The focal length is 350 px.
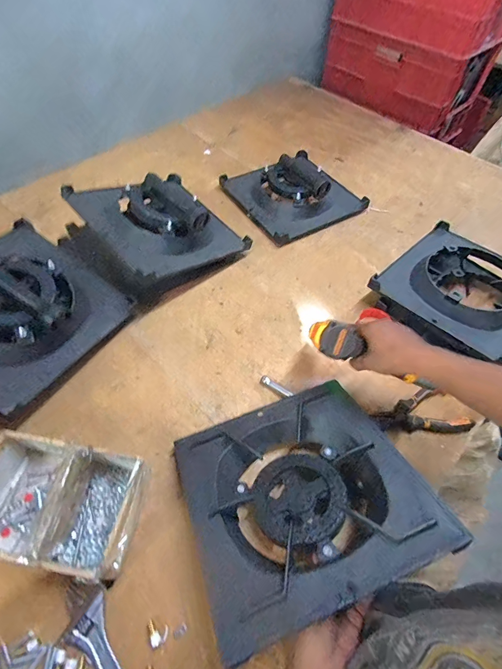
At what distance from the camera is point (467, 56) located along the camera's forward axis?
1.233m

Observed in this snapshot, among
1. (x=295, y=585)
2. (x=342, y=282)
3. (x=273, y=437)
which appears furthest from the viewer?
(x=342, y=282)

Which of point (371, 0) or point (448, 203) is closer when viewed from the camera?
point (448, 203)

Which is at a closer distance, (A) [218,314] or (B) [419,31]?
(A) [218,314]

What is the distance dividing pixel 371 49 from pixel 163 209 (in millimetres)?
1124

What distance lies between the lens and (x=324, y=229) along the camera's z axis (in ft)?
3.024

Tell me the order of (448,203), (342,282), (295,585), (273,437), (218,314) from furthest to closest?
1. (448,203)
2. (342,282)
3. (218,314)
4. (273,437)
5. (295,585)

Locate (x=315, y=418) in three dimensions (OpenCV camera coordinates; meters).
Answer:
(0.103, 0.135, 0.564)

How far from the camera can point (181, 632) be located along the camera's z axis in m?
0.445

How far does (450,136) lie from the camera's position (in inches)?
58.28

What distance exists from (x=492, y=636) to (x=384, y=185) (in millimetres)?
1065

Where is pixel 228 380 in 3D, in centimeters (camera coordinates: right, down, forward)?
(-4.1, 8.8, 66.2)

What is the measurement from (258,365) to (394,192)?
0.711 m

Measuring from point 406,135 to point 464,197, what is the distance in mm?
347

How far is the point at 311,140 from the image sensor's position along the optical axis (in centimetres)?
114.6

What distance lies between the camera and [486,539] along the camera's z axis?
130.6 cm

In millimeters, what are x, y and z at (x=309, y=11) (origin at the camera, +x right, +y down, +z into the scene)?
(205, -1133, 1262)

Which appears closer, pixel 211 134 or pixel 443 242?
pixel 443 242

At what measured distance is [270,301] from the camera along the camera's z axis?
0.775 meters

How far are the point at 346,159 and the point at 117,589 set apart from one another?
1203mm

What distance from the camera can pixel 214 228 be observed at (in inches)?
31.86

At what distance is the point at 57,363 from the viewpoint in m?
0.598

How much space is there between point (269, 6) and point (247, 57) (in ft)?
0.538
